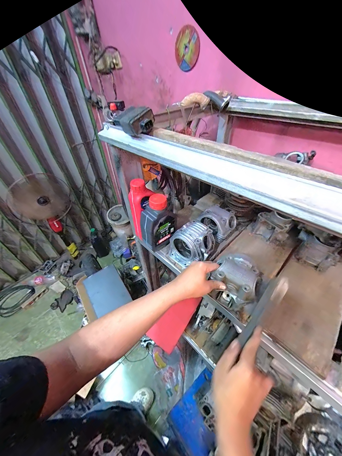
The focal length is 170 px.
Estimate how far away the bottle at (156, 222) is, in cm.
58.3
